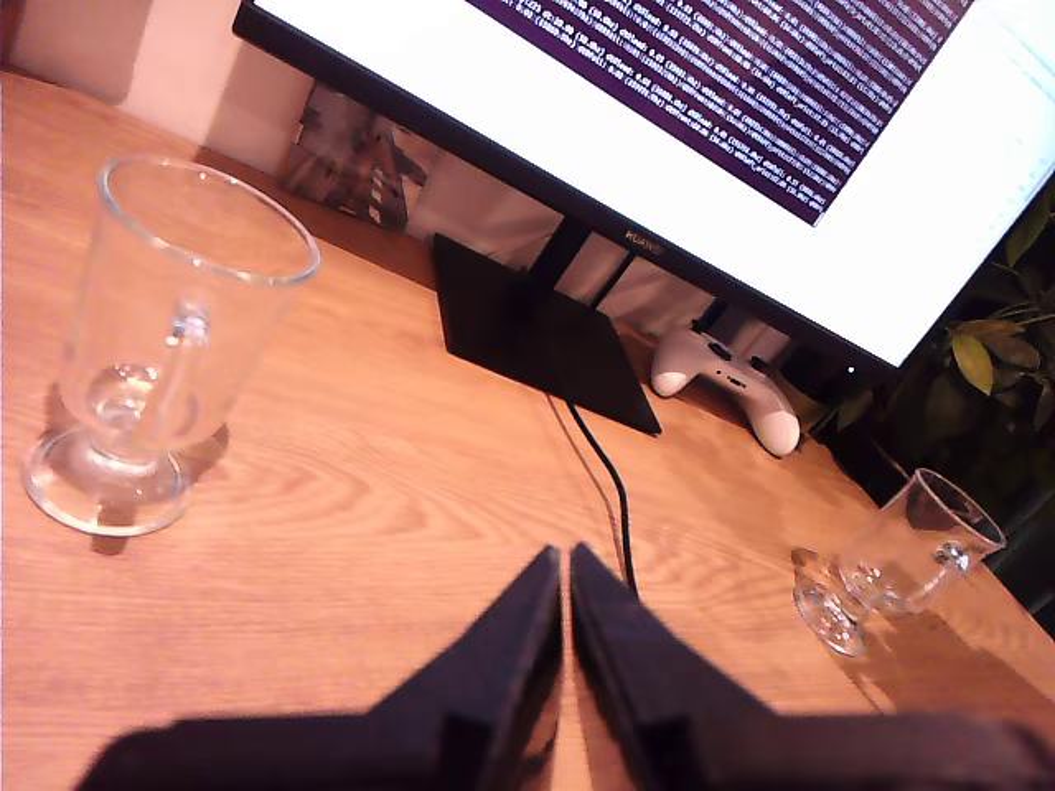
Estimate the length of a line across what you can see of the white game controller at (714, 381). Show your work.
Actual size ~ 15.2 cm
Opposite edges: (656, 351), (799, 426)
Size in pixels = sqrt((799 - 656)**2 + (426 - 351)**2) = 161 px
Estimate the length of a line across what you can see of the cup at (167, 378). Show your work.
Actual size ~ 12.6 cm
Opposite edges: (127, 536), (221, 173)
Size in pixels = sqrt((221 - 127)**2 + (536 - 173)**2) = 375 px
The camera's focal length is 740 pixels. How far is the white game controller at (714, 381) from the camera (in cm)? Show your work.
Depth = focal length * actual size / size in pixels = 740 * 15.2 / 161 = 69.9 cm
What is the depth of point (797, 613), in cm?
47.7
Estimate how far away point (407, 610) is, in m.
0.298
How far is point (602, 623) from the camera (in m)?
0.100
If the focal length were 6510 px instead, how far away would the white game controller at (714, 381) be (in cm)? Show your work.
Depth = focal length * actual size / size in pixels = 6510 * 15.2 / 161 = 614.6 cm
